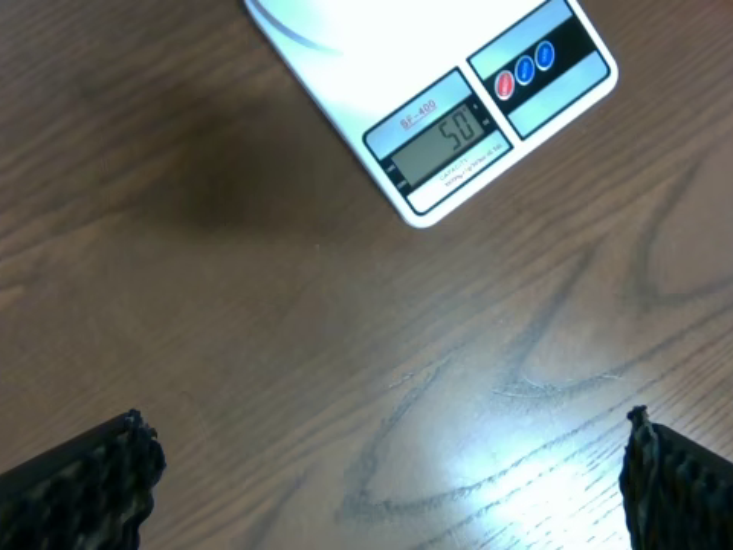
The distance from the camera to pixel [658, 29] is 11.4 inches.
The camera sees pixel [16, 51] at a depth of 11.7 inches.
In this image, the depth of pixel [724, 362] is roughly 11.0 inches.
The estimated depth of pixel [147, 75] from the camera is 11.6 inches.
